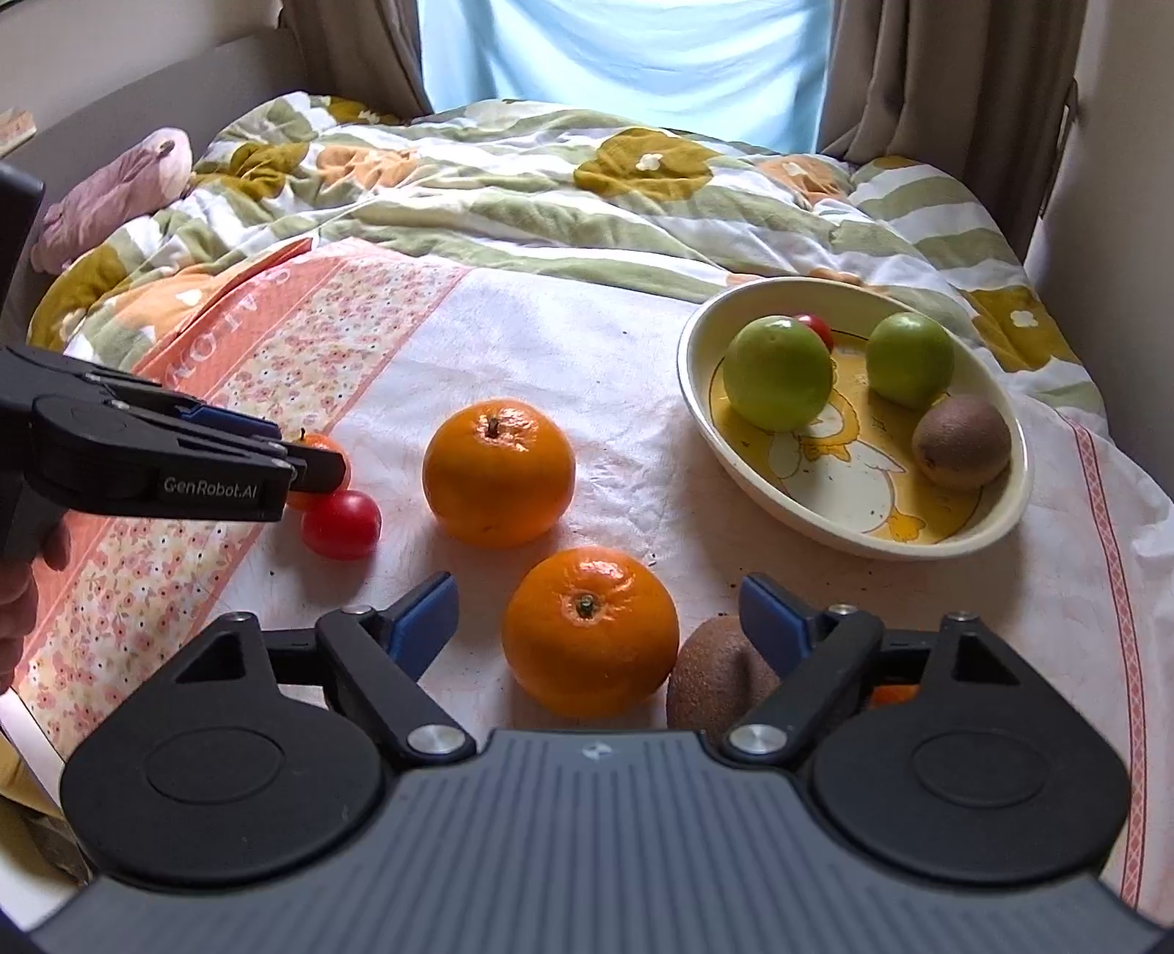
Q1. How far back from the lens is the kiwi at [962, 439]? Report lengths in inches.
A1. 8.5 in

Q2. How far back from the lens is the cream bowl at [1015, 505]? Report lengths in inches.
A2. 7.7 in

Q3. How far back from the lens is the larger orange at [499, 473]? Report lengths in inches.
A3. 7.7 in

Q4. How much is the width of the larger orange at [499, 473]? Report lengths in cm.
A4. 6.0 cm

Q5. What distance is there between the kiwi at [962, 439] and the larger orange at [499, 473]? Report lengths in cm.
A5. 21.0 cm

